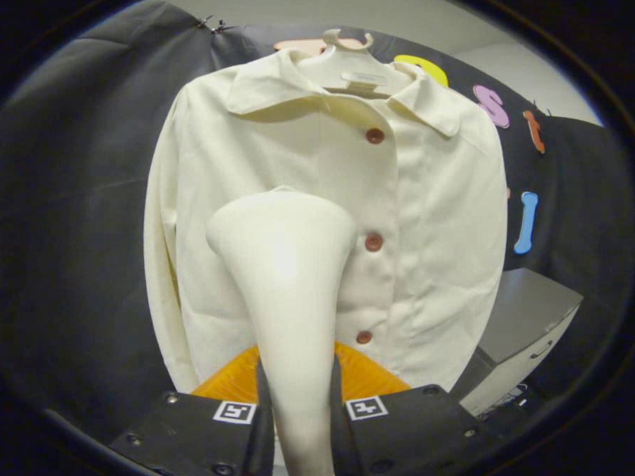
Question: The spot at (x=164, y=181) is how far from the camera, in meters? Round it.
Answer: about 0.17 m

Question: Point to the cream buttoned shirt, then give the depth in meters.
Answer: (x=430, y=217), 0.19 m

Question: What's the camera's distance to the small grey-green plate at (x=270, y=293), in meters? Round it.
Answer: not in view

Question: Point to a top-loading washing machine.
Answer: not in frame

